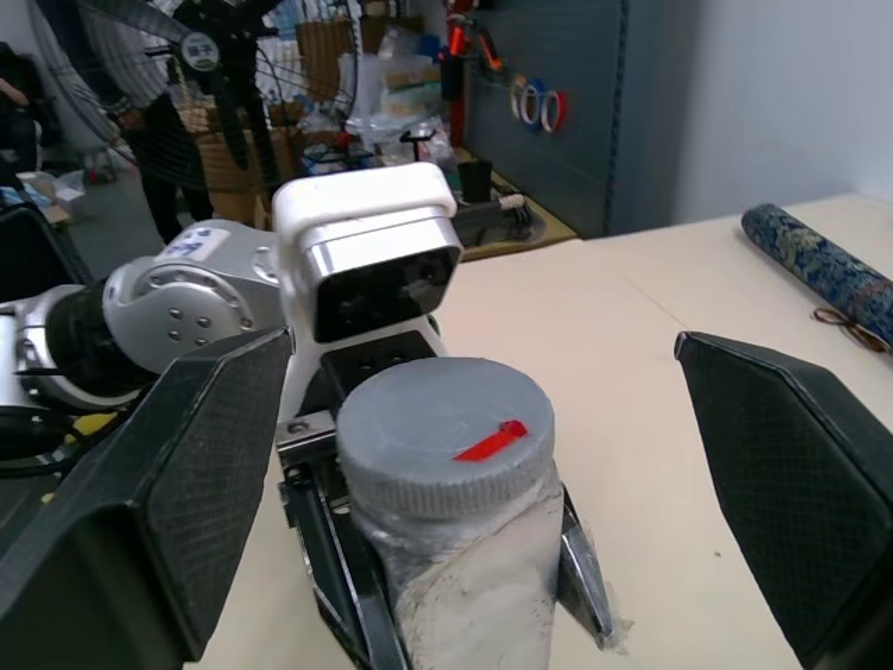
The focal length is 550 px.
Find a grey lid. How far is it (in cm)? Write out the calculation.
Pixel: (443, 427)
Edge pixels: (338, 437), (553, 437)
Apparent span = 553 - 338 = 215 px
Physical span ≈ 4.0 cm
Distance from the camera = focal length × physical span / apparent span = 550 × 4.0 / 215 = 10.2 cm
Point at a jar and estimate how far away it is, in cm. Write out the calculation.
Pixel: (466, 599)
Edge pixels: (352, 513), (563, 513)
Apparent span = 563 - 352 = 211 px
Physical span ≈ 4.1 cm
Distance from the camera = focal length × physical span / apparent span = 550 × 4.1 / 211 = 10.7 cm
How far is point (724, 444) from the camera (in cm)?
8.6
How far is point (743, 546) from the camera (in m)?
0.081
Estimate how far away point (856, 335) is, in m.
0.446
